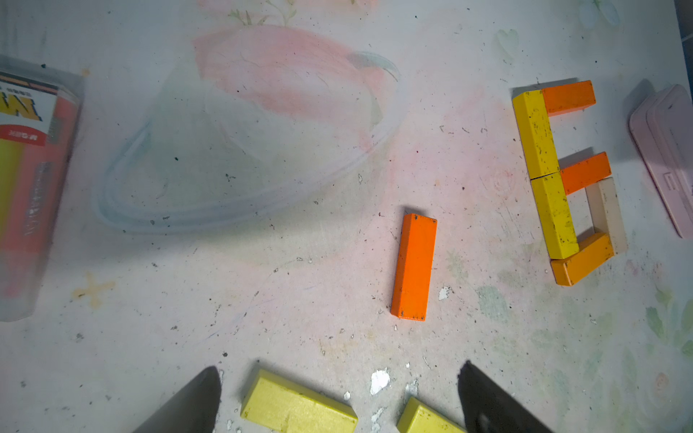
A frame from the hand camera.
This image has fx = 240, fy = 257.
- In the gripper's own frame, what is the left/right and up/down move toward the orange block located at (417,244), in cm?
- Right: 7.1 cm; down: 2.3 cm
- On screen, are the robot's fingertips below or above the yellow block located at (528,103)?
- Below
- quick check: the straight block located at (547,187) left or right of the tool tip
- Right
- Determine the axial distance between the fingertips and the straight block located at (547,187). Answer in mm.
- 199 mm
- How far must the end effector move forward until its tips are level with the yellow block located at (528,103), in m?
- 0.236 m
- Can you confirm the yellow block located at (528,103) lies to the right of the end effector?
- Yes
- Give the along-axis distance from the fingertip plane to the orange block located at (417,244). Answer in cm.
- 13.0 cm
